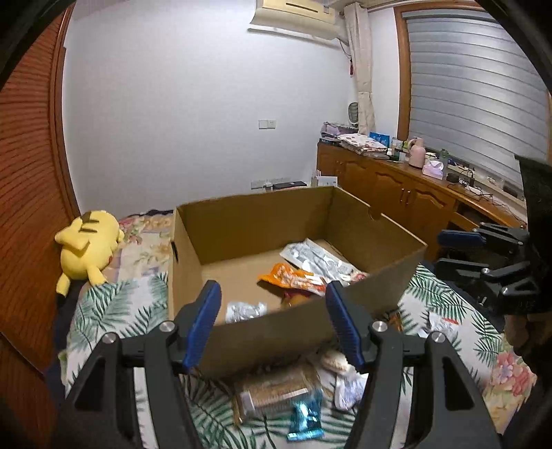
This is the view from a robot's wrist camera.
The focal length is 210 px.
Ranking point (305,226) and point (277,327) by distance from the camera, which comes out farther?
point (305,226)
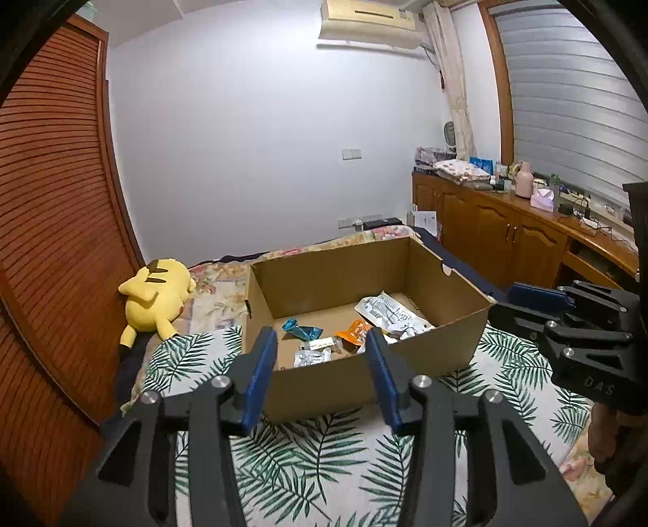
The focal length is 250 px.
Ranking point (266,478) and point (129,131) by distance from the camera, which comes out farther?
point (129,131)
